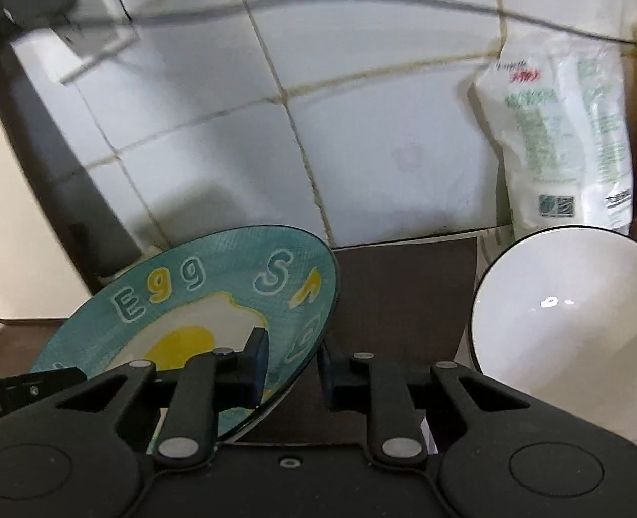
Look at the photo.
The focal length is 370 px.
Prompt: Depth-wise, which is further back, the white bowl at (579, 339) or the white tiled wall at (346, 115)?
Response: The white tiled wall.

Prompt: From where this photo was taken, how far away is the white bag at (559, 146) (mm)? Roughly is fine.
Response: 186 millimetres.

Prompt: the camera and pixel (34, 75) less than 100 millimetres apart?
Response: No.

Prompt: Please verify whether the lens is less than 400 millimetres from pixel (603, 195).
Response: Yes.

